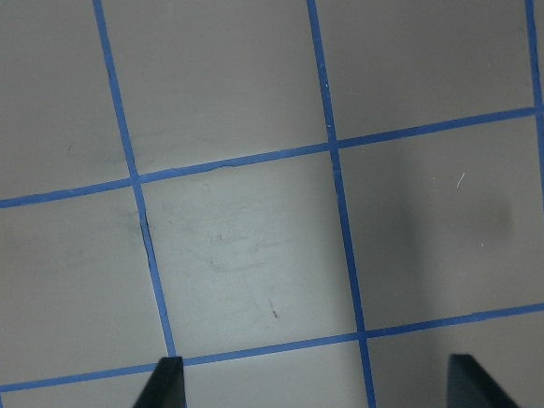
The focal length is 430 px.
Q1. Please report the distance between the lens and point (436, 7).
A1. Around 19.1 inches.

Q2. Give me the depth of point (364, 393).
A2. Around 21.5 inches.

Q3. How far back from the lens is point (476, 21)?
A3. Around 19.1 inches.

